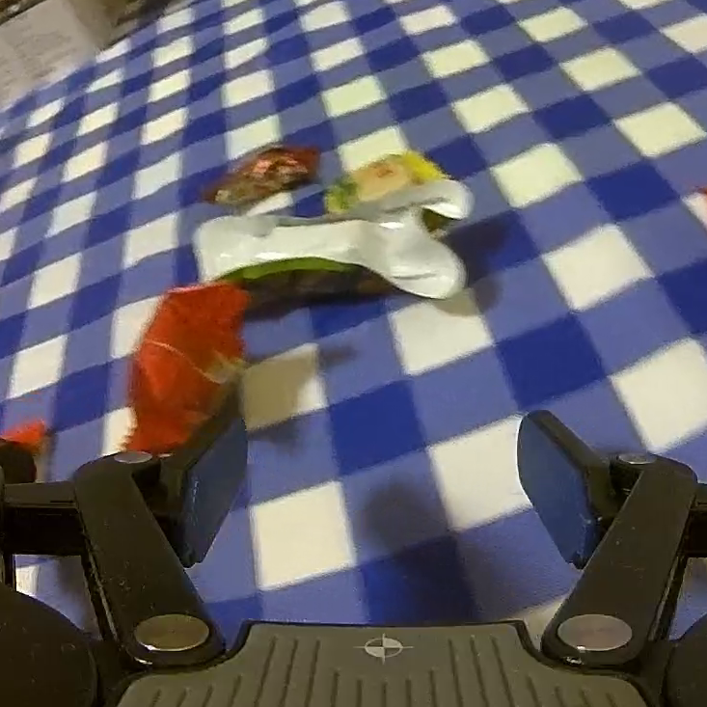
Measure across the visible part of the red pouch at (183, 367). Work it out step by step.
Real size ≈ 3.3 cm
Edges: (130, 363), (240, 372)
Size in the image = √((240 - 130)² + (372 - 363)²) = 110 px
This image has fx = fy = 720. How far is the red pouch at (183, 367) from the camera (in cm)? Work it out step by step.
Distance = focal length · real size / size in the image = 720 · 3.3 / 110 = 21.6 cm
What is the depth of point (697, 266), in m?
0.214
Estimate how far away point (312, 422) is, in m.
0.218
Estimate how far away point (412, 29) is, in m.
0.397
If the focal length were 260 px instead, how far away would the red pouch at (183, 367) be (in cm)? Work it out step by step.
Distance = focal length · real size / size in the image = 260 · 3.3 / 110 = 7.8 cm
